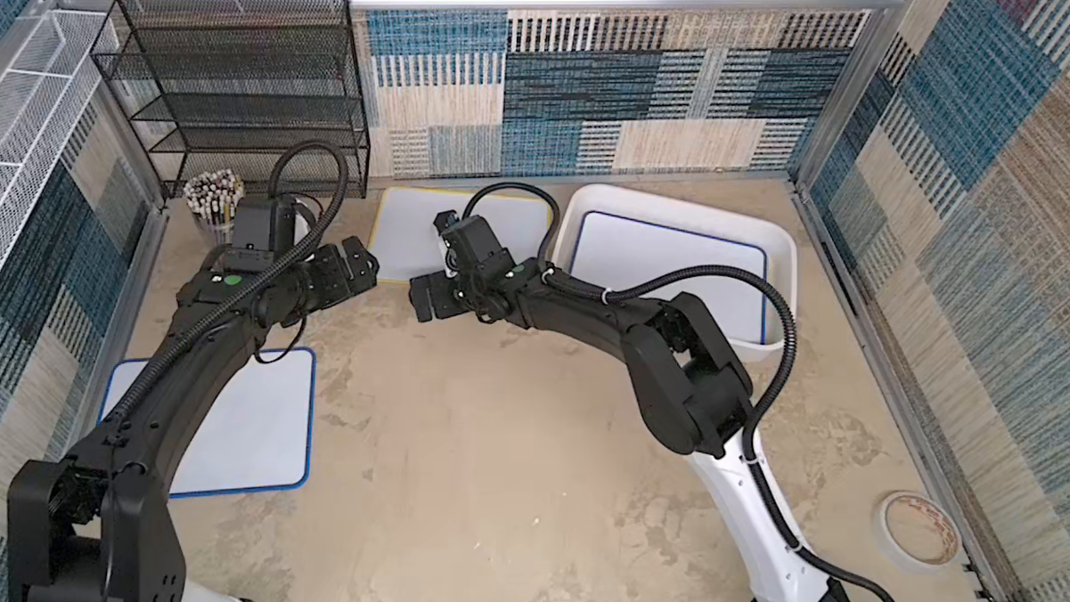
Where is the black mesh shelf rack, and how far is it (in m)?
(263, 88), 1.108 m
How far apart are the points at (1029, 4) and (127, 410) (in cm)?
101.4
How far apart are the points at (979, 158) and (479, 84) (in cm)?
69.5
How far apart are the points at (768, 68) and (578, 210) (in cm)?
38.6
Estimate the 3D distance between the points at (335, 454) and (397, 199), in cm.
46.8
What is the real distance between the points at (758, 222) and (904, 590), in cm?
52.5
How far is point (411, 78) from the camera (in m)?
1.109
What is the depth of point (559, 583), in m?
0.810
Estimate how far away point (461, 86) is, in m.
1.127
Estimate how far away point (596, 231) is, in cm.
113.5
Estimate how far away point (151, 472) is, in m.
0.453
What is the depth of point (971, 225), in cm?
87.3
